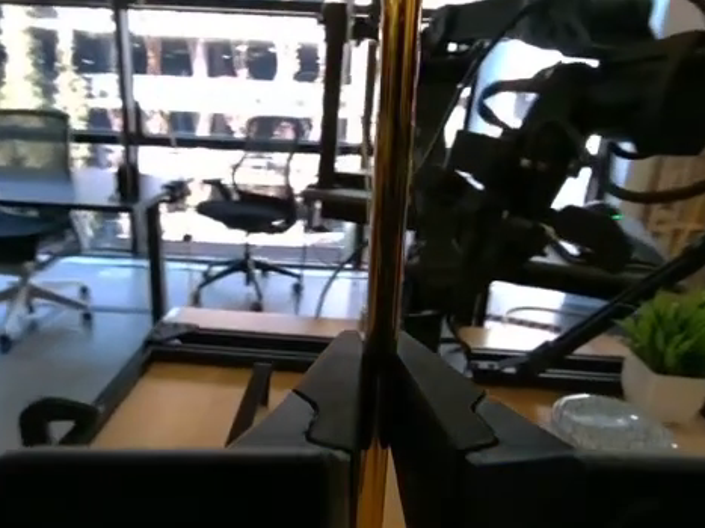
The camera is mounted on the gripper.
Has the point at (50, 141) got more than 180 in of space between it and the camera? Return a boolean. False
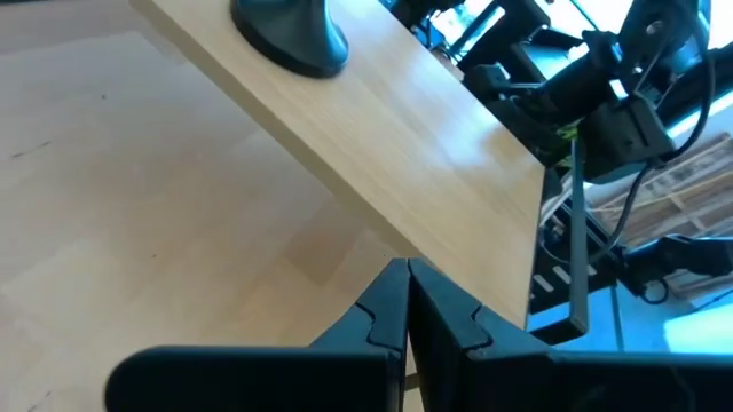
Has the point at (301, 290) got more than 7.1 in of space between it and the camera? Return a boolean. True
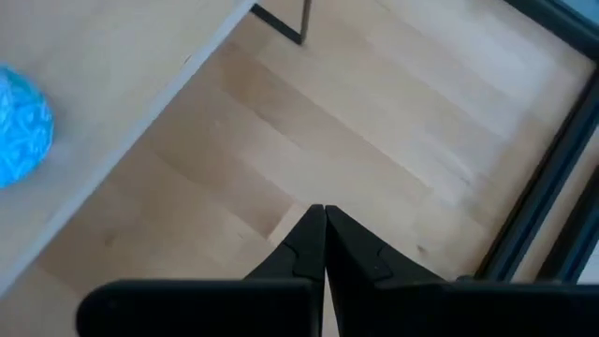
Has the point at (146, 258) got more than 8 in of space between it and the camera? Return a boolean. True
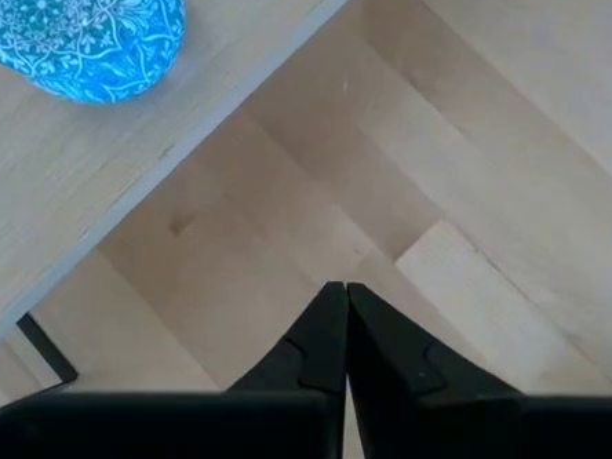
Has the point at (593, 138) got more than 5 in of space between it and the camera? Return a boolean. True
